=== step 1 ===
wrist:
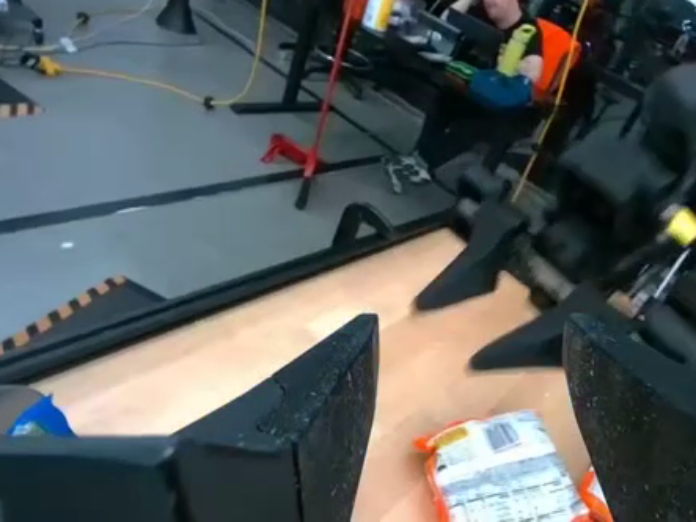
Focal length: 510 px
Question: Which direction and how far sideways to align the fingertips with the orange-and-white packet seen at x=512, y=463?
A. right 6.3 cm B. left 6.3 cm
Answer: A. right 6.3 cm

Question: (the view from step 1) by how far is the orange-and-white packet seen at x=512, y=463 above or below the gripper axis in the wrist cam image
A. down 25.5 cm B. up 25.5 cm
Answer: A. down 25.5 cm

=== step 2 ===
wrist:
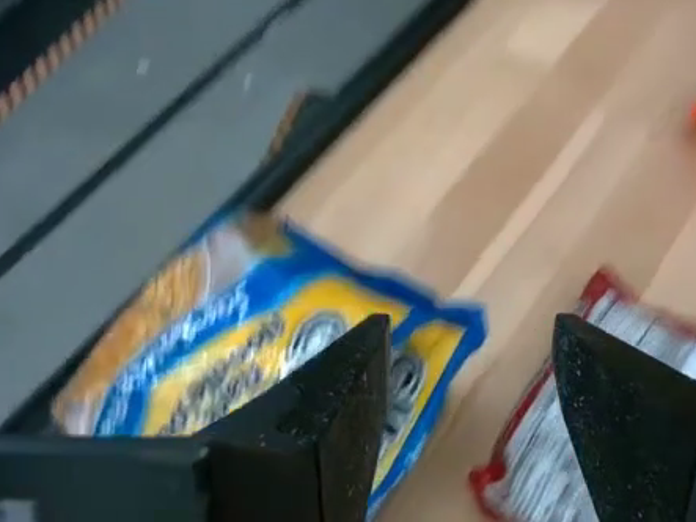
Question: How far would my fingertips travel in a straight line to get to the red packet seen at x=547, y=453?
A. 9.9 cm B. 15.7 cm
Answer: B. 15.7 cm

